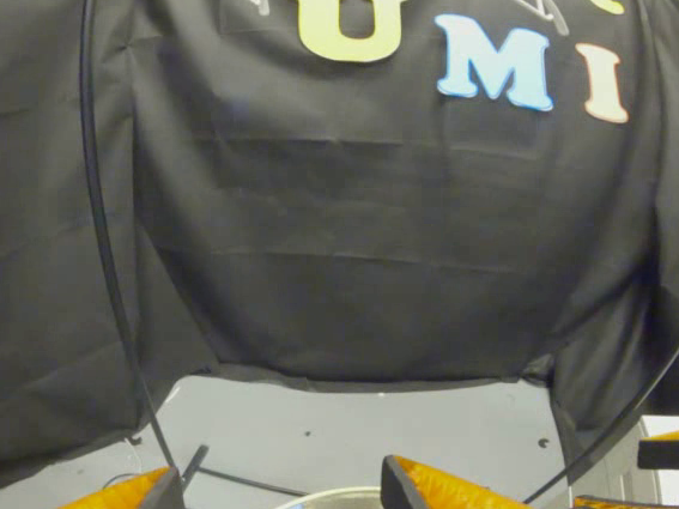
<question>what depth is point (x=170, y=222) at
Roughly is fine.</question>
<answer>41 inches.</answer>
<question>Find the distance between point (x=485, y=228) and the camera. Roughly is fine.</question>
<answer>40 inches.</answer>
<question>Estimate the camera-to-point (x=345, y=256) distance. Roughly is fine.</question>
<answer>42 inches.</answer>
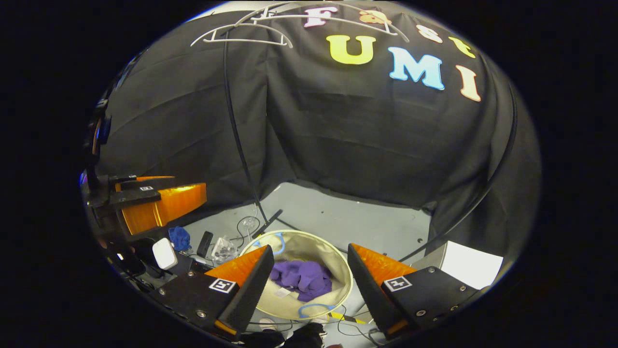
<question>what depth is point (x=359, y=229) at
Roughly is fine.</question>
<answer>36 inches.</answer>
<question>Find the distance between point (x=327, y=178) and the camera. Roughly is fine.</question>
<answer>45 inches.</answer>
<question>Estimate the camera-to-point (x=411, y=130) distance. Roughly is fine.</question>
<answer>27 inches.</answer>
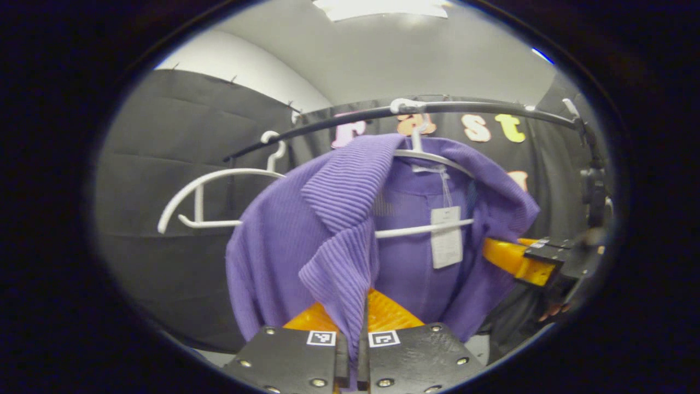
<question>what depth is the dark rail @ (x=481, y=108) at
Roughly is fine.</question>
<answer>7 inches.</answer>
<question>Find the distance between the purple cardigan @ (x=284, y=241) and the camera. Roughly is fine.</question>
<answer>6 inches.</answer>
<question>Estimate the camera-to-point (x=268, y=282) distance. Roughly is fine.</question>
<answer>5 inches.</answer>
